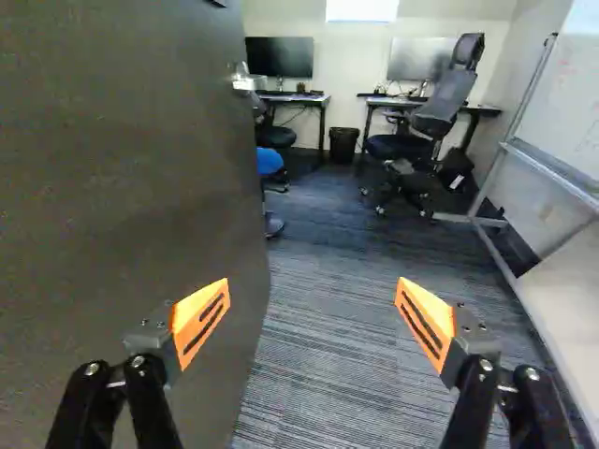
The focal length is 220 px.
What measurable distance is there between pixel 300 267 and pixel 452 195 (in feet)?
5.978

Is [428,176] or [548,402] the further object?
[428,176]

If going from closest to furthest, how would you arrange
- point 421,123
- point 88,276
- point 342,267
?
point 88,276 → point 342,267 → point 421,123

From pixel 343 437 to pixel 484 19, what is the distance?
3.380m

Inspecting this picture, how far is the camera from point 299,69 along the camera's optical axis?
246.6cm

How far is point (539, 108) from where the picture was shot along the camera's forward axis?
1166 mm

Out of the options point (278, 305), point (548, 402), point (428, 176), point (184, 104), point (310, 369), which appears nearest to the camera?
point (548, 402)

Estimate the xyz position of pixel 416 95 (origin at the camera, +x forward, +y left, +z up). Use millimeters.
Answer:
(2463, -1212, 1540)

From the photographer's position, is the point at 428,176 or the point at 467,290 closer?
the point at 467,290

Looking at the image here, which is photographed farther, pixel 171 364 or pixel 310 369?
pixel 310 369

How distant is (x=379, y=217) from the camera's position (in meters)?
1.886

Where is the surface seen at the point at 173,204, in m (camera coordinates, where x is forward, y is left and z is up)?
(0.390, 0.236, 0.052)

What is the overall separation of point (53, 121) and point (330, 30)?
9.729 ft

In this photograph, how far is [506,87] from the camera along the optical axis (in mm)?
1961

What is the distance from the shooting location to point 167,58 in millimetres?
347

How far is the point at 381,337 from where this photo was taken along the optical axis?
1.055 m

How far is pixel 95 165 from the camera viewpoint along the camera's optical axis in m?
0.250

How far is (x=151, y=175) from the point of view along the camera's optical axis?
335 millimetres

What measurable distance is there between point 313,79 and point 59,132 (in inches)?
117.00

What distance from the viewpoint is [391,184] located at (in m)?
2.228

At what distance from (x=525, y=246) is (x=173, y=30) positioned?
82.30 inches

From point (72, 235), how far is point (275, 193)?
2.017m

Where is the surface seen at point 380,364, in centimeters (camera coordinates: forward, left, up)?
(95.8, -31.2, -56.3)
